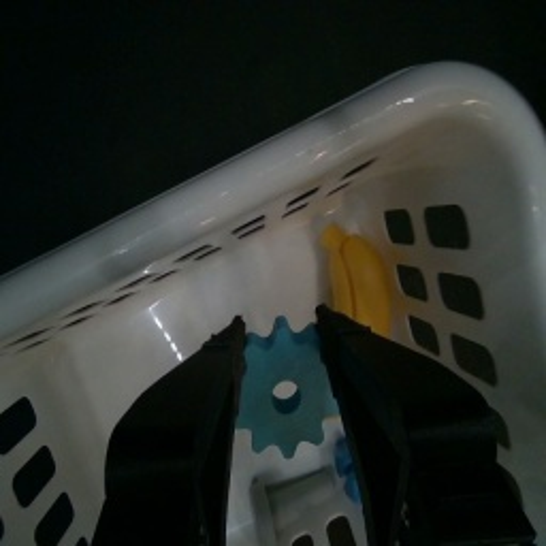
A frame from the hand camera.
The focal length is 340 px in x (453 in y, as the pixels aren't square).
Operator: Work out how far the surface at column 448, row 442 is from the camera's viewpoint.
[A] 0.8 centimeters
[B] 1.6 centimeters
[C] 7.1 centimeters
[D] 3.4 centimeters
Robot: C
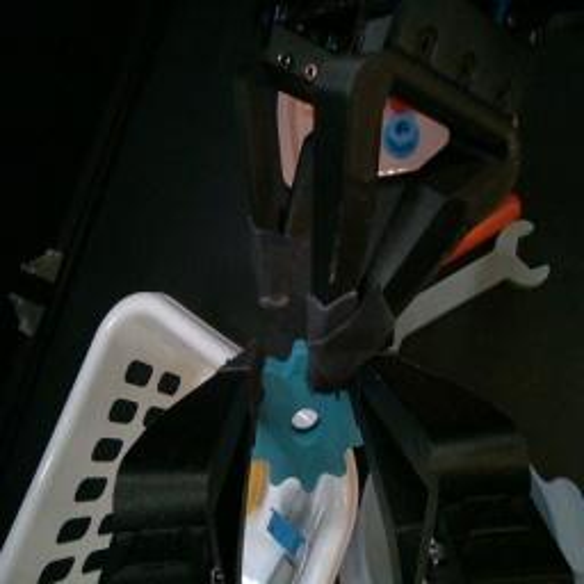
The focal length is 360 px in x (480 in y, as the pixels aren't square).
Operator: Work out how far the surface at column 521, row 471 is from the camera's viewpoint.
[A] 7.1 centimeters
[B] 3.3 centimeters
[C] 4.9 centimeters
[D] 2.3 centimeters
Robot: A
